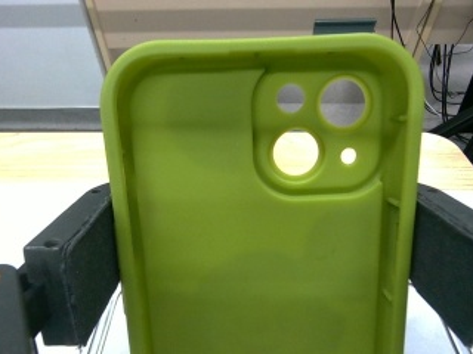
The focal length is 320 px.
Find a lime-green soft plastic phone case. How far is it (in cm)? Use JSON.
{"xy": [262, 214], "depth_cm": 8.4}
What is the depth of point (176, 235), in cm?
8.6
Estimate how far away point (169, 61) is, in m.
0.076
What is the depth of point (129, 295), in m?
0.084
